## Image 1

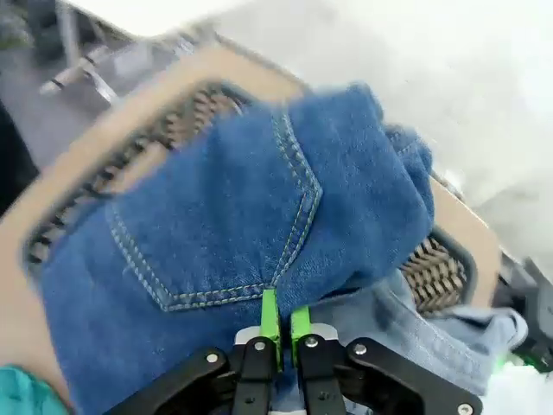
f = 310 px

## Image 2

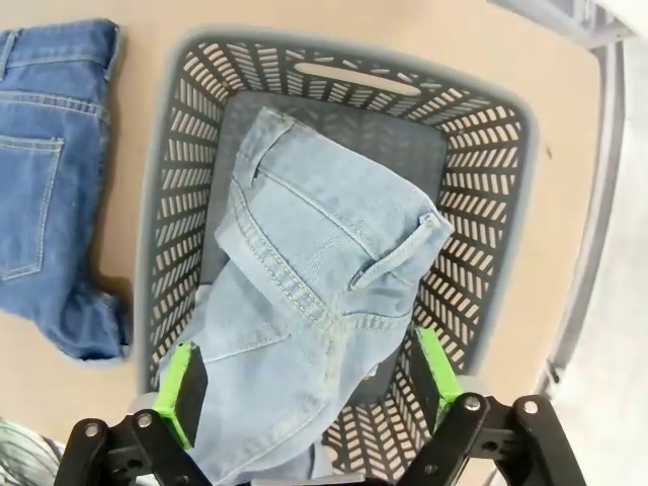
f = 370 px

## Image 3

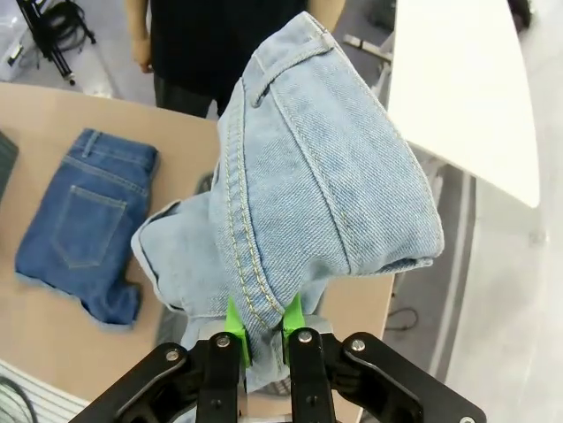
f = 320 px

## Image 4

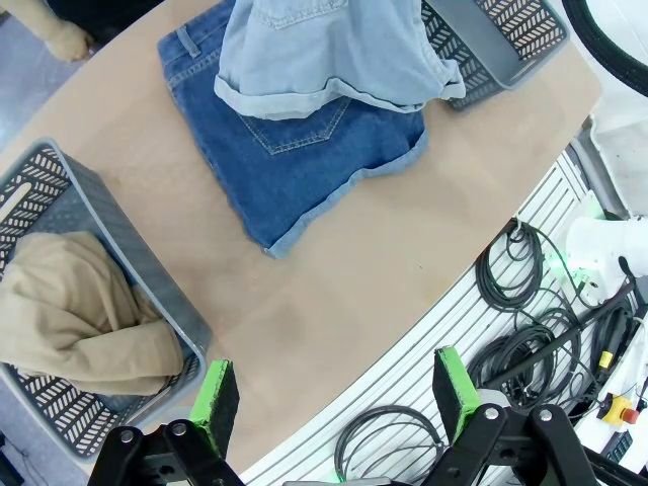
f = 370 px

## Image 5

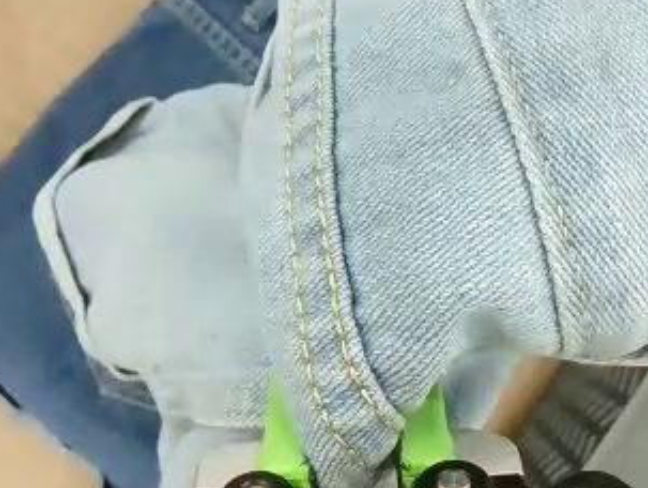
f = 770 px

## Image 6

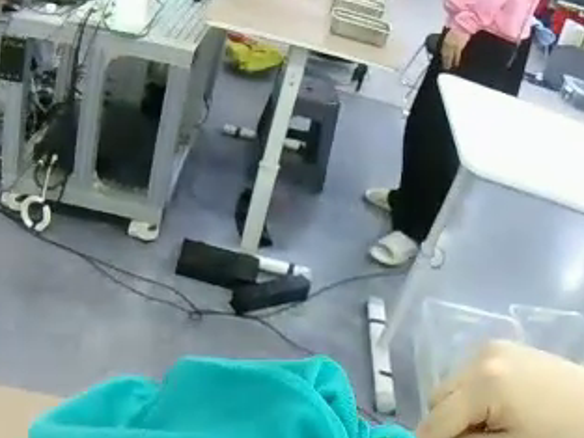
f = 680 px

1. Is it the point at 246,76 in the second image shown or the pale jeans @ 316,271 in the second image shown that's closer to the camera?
pale jeans @ 316,271 in the second image shown
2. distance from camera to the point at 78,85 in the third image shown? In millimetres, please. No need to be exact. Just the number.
1412
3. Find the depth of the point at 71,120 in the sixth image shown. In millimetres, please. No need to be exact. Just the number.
2440
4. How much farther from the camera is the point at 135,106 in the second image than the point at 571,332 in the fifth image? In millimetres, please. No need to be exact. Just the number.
179
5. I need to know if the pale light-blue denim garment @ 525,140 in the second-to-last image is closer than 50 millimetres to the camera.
nope
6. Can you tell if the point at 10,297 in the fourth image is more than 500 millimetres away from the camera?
nope
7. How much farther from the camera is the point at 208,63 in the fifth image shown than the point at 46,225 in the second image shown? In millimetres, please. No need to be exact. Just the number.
144
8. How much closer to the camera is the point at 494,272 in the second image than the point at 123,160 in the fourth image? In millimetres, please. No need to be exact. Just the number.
206
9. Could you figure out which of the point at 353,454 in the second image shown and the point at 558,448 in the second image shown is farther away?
point at 353,454 in the second image shown
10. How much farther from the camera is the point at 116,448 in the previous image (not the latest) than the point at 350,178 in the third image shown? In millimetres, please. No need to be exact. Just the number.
263
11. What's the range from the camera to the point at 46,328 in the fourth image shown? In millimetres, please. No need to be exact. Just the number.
261
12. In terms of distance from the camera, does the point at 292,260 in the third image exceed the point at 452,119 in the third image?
nope
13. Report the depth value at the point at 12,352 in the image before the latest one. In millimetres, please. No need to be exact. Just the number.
391
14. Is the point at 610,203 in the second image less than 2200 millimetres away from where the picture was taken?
yep
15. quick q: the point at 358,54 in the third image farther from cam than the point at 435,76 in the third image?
yep
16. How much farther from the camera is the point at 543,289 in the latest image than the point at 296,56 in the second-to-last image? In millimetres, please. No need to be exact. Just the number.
2219
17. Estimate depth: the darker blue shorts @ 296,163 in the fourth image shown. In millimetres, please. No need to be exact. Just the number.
417
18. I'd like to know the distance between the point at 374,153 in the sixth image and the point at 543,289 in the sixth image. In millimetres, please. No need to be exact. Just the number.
1366
